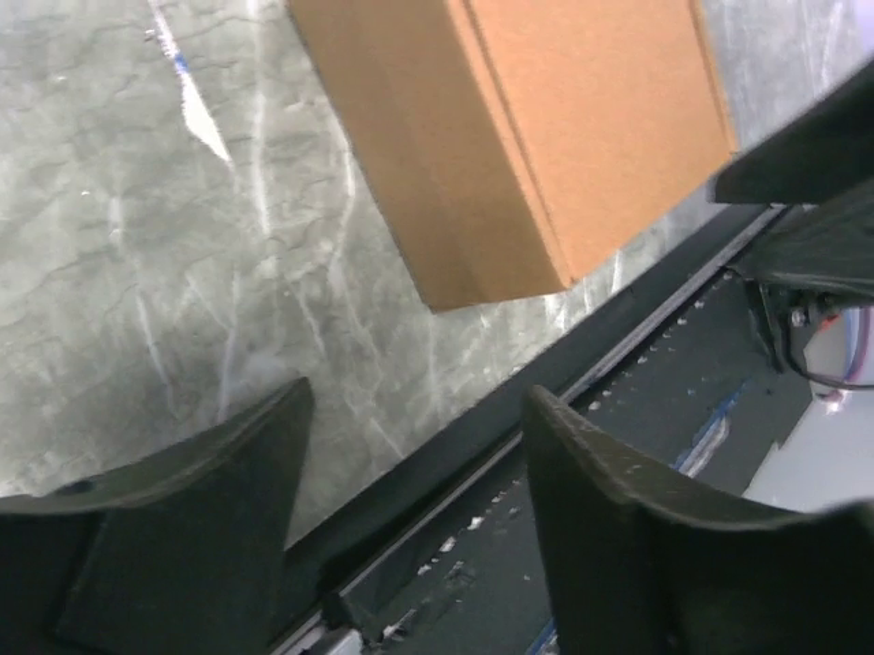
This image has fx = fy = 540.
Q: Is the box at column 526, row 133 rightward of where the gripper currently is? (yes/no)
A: yes
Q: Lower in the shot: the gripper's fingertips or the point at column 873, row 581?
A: the point at column 873, row 581
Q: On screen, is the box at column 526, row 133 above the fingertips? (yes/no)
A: yes
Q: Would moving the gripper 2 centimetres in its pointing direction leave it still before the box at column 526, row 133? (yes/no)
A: yes
